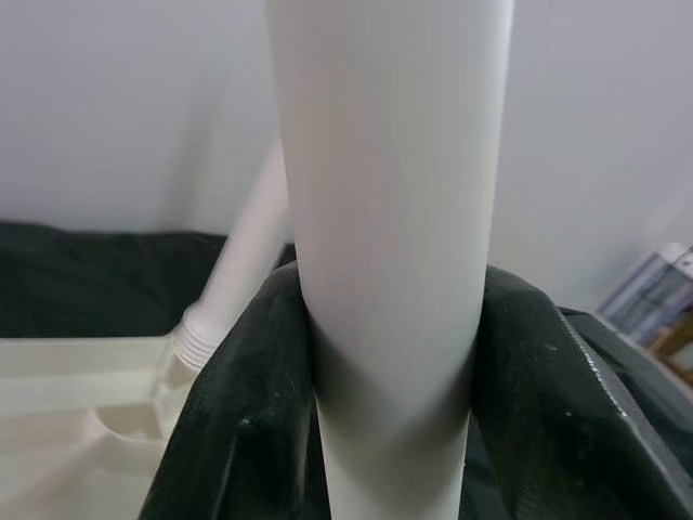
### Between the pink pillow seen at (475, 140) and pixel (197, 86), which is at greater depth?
I can't spot any pink pillow.

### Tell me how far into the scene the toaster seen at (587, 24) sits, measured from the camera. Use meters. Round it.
I'd need a view that shows the toaster, and this one doesn't.

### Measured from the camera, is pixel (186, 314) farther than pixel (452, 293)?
yes

